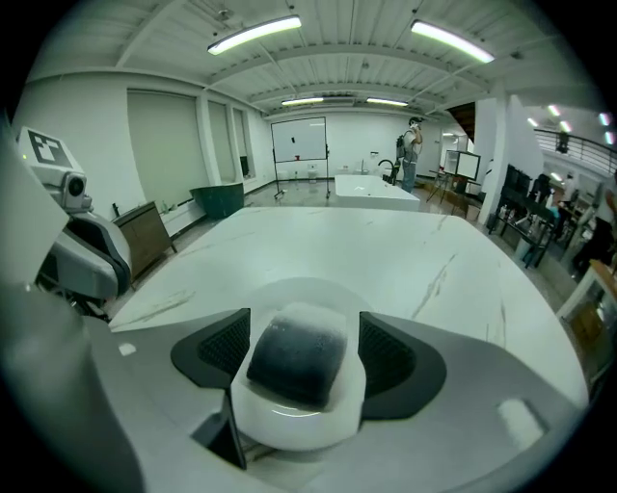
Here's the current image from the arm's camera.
Input: Tell me how far into the scene pixel (x=364, y=157) sits, measured from the camera. Reply in plain English.
Output: I'd estimate 4.51m.
Input: What depth would a depth sensor at the camera report for pixel (x=426, y=202)? Reply in plain English.
Output: Roughly 2.80m.
Input: From the camera, how far is pixel (x=322, y=150)? Reply in plain English.
Output: Looks like 2.91m.
